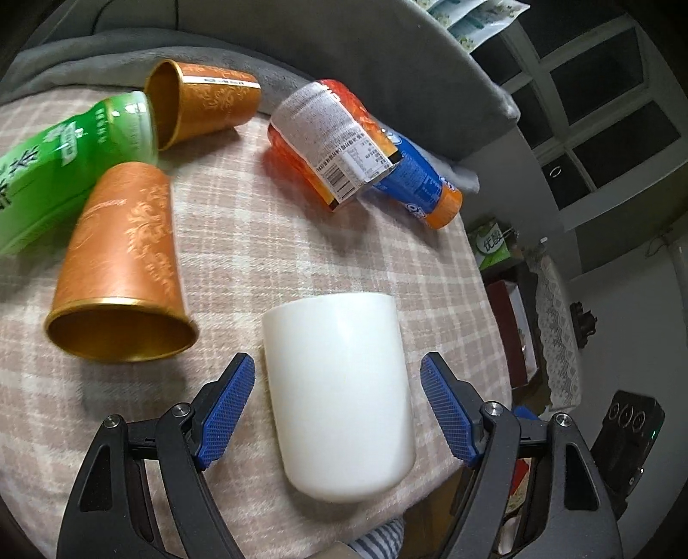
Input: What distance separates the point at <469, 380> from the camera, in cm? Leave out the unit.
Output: 26.6
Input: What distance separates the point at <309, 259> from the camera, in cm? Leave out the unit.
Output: 19.8
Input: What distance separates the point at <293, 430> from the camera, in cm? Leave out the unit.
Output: 10.3
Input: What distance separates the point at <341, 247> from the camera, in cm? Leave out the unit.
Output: 22.1
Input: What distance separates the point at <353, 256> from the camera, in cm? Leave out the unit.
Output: 22.6
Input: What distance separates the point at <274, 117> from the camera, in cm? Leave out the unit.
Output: 16.9
